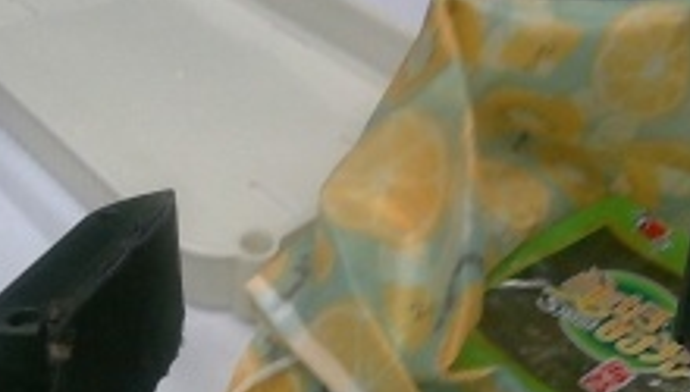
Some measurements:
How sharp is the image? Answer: The image is soft and a little blurry, with little fine detail.
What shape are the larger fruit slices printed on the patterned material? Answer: Round
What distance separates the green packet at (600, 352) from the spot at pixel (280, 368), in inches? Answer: I get 5 in.
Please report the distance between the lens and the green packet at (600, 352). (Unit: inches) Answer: Close to 10 in.
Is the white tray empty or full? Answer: It looks empty
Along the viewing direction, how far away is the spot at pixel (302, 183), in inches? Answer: Roughly 13 in.
